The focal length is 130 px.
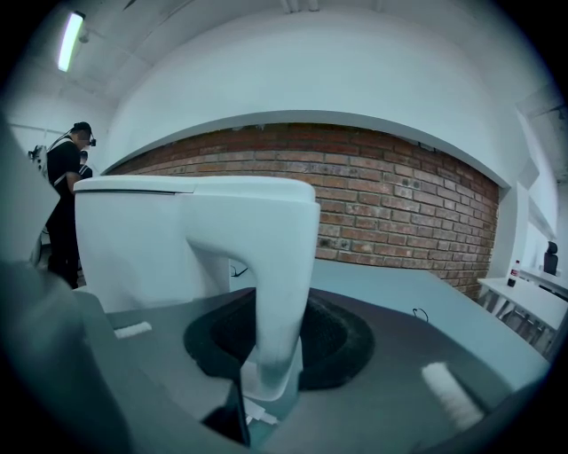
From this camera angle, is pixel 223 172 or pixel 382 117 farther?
pixel 223 172

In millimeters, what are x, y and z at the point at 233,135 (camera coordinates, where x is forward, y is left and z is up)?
(690, 288, 516)

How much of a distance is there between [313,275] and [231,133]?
87.7 cm

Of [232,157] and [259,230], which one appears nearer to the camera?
[259,230]

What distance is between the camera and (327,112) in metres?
0.46

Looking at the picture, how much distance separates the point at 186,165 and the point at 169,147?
1.107 feet

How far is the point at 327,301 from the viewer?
75 mm

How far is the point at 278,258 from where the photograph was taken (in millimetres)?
66

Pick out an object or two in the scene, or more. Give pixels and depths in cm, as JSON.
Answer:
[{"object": "handle", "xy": [281, 285], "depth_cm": 6.8}]

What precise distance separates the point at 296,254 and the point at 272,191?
3.4 cm

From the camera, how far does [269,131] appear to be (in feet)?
2.11

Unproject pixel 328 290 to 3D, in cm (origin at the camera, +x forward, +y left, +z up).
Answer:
(38.3, -14.7, -21.7)

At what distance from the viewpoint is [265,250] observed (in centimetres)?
6.6

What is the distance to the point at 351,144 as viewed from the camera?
1.823ft

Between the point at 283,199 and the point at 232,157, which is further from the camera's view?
the point at 232,157

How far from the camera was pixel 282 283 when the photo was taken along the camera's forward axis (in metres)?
0.07

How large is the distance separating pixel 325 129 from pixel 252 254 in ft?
2.42

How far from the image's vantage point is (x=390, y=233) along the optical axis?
0.54m
